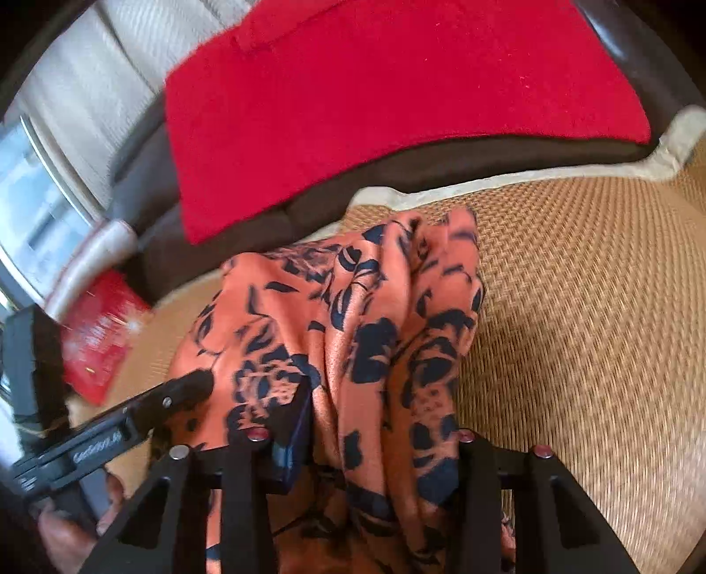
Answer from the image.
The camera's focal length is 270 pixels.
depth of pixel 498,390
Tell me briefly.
Around 137mm.
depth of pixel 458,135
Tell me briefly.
Around 292mm.
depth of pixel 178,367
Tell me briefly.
Around 166mm.
